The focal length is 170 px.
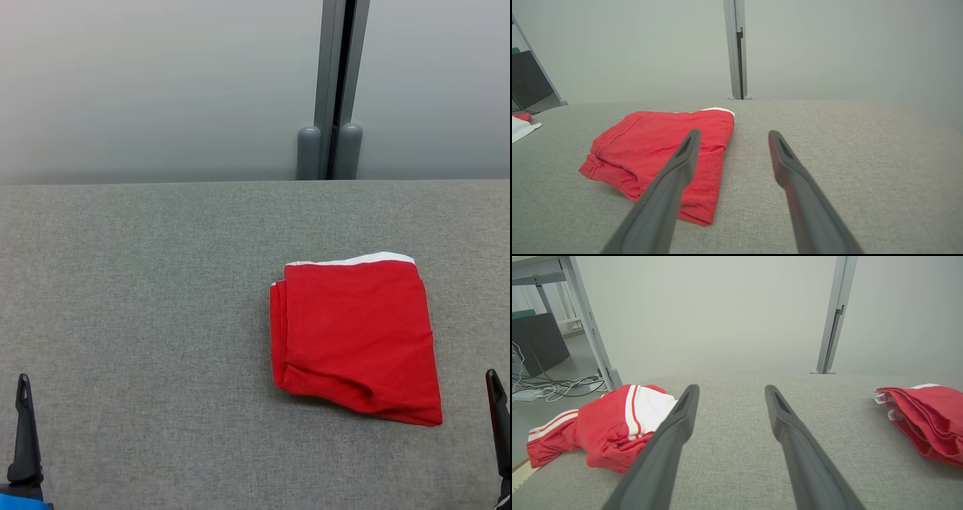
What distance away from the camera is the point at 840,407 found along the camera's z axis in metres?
0.304

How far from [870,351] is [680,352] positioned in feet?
2.595

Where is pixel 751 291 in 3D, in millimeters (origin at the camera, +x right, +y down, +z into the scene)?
(53, -317, 620)

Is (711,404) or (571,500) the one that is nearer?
(571,500)

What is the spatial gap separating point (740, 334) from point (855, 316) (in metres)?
0.431

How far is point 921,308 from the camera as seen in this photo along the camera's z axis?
0.583 meters

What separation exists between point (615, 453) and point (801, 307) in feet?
2.201

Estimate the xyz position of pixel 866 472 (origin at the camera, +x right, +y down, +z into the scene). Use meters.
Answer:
(0.154, 0.111, 0.200)

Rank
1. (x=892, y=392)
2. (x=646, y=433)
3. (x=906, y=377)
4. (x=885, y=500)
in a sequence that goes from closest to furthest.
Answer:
1. (x=885, y=500)
2. (x=646, y=433)
3. (x=892, y=392)
4. (x=906, y=377)

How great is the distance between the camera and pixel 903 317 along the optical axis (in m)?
0.607

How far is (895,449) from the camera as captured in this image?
22.1 centimetres

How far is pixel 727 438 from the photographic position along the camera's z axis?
258 millimetres

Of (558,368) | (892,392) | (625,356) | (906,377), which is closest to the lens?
(892,392)

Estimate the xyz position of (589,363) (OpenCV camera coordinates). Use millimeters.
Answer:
(-1296, -138, 1491)

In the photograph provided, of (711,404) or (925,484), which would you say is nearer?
(925,484)

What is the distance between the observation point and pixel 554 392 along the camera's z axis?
1.128 m

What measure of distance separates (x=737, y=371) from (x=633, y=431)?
584 mm

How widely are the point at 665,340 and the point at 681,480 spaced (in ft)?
2.158

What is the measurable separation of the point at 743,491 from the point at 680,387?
0.906 feet

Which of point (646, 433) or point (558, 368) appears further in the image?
point (558, 368)

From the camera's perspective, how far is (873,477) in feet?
0.637

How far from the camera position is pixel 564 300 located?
2.519m

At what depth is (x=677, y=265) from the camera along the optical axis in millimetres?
603
